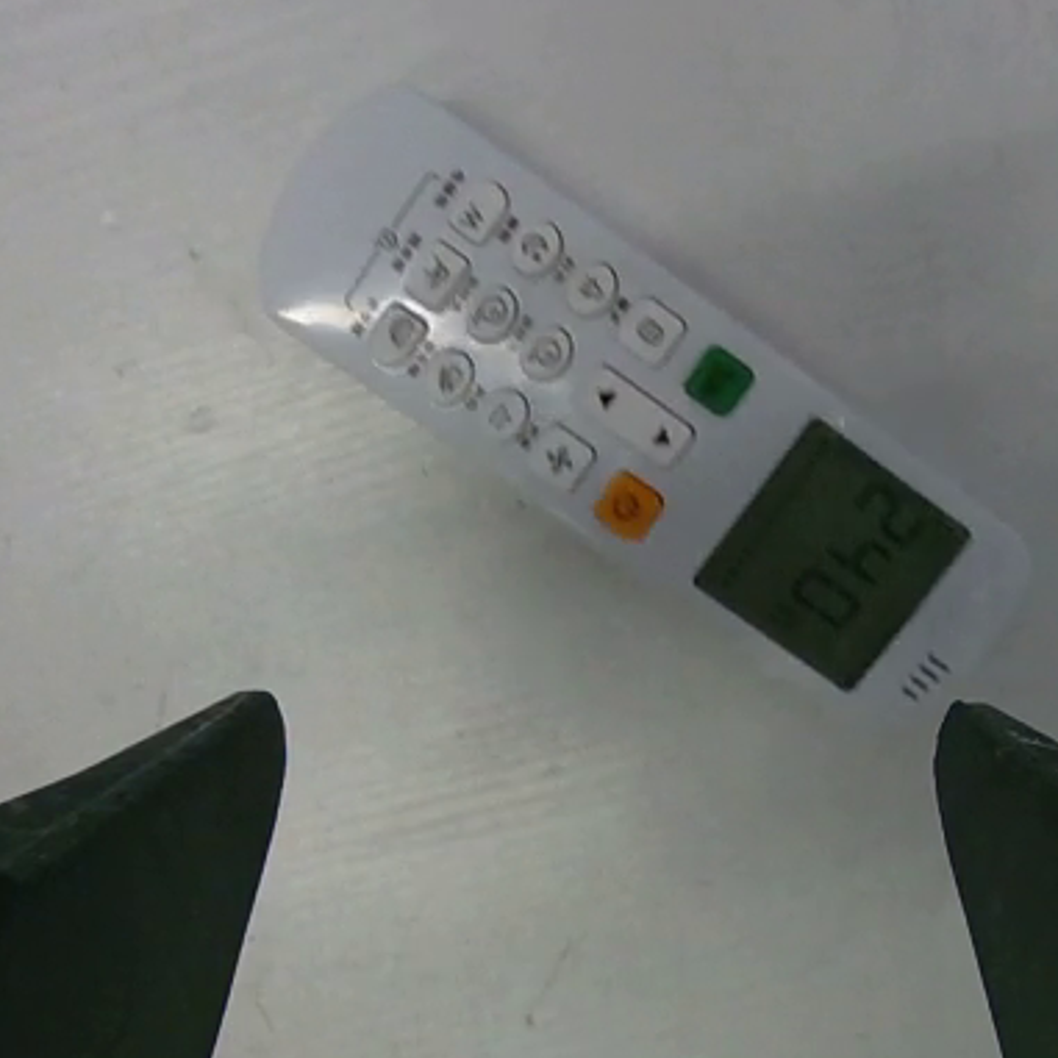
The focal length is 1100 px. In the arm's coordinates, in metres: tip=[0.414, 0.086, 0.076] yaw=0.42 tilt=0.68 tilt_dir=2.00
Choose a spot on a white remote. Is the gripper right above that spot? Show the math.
White remote: pixel (426, 262)
Where the gripper would land: (613, 615)
Gap right in the picture ~ -0.031 m
Gap up in the picture ~ 0.065 m
Picture right, in the arm's axes = (cos(yaw), sin(yaw)) = (cos(0.42), sin(0.42)) = (0.913, 0.408)
Picture up, in the arm's axes = (-sin(yaw), cos(yaw)) = (-0.408, 0.913)
Move = gap right * picture right + gap up * picture up = -0.031 * (0.913, 0.408) + 0.065 * (-0.408, 0.913) = (-0.055, 0.047) m
New position = tip + move = (0.414, 0.086) + (-0.055, 0.047) = (0.359, 0.133) m
Distance to move = sqrt((-0.055)**2 + 0.047**2) = 0.072 m
Lined up (within 0.02 m)? 0.072 >= 0.02, so no
